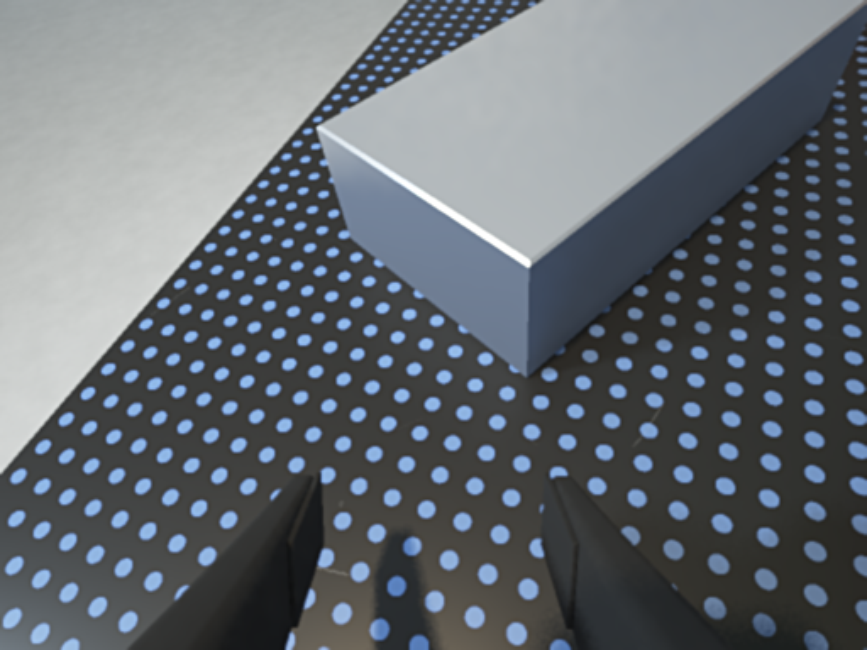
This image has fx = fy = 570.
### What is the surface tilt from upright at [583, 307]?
0 degrees.

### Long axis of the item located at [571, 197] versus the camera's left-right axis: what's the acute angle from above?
41 degrees.

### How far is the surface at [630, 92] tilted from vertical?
90 degrees.

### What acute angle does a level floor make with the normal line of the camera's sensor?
51 degrees.

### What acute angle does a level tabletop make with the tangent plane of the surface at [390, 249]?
90 degrees.

